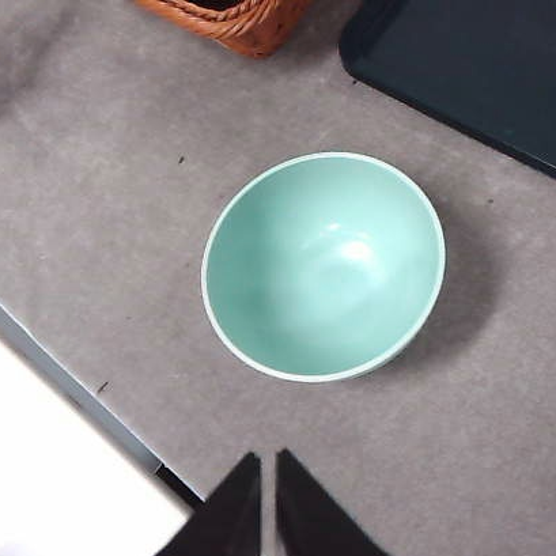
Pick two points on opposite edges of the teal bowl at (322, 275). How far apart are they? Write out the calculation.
Actual size ≈ 12.2 cm
Edge pixels: (203, 267), (443, 267)
Size in pixels = 443 - 203 = 240 px
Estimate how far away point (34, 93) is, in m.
0.473
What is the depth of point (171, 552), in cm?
8.4
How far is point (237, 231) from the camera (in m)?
0.335
